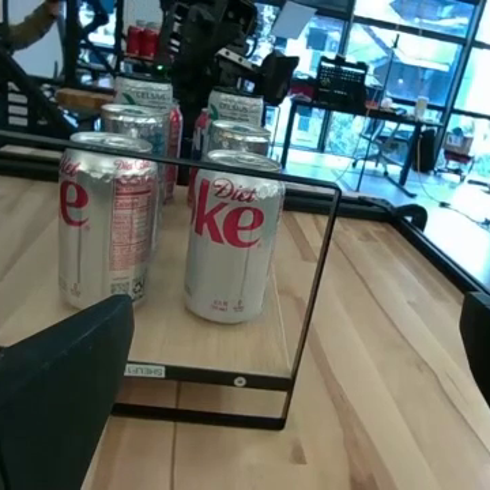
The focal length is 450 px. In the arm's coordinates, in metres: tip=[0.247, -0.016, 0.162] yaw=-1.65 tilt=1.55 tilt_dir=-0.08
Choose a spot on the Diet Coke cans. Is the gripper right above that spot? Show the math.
Diet Coke cans: at (234, 232)
Spot straight below the gripper: below the picture
Offset right in the picture ≈ -0.023 m
Offset up in the picture ≈ 0.197 m
Picture right, in the arm's axes = (cos(yaw), sin(yaw)) = (cos(-1.65), sin(-1.65)) = (-0.079, -0.997)
Picture up, in the arm's axes = (-sin(yaw), cos(yaw)) = (0.997, -0.079)
Move = offset right × picture right + offset up × picture up = -0.023 × (-0.079, -0.997) + 0.197 × (0.997, -0.079) = (0.198, 0.007) m
Goal = tip + move = (0.247, -0.016) + (0.198, 0.007) = (0.445, -0.009) m
Distance to move = √(0.198² + 0.007²) = 0.198 m
Lined up (within 0.02 m)? 0.198 ≥ 0.02, so no
